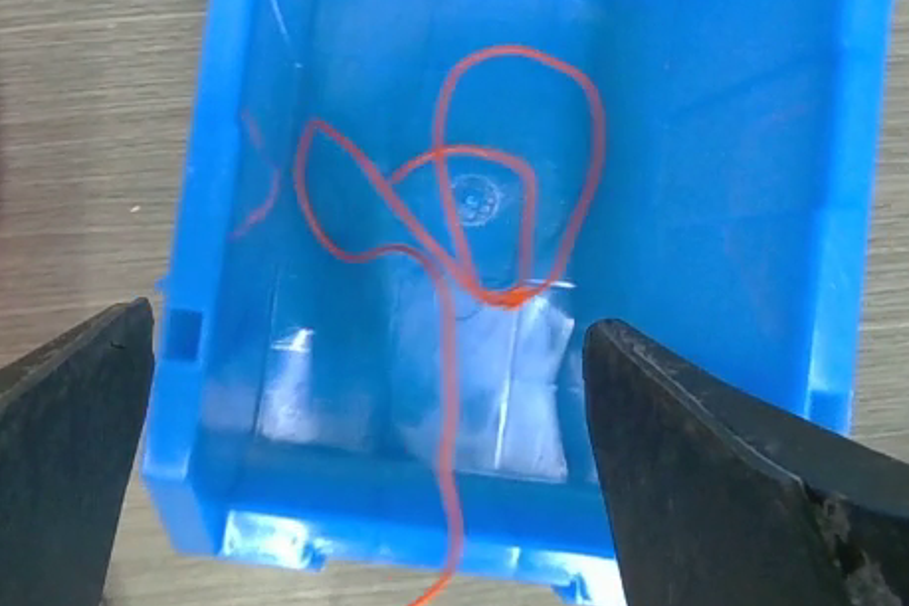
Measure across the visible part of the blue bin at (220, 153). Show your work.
True size ≈ 15.0 cm
Edge pixels: (193, 121), (872, 196)
Size in pixels = √((872 − 193)² + (196 − 121)²) = 683 px
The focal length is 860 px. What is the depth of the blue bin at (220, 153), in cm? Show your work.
Distance from the camera = focal length × true size ÷ size in pixels = 860 × 15.0 ÷ 683 = 18.9 cm
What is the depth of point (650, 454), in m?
0.114
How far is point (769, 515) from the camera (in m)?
0.079
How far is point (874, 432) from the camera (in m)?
0.298
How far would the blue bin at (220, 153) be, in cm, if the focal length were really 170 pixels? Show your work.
Distance from the camera = focal length × true size ÷ size in pixels = 170 × 15.0 ÷ 683 = 3.7 cm
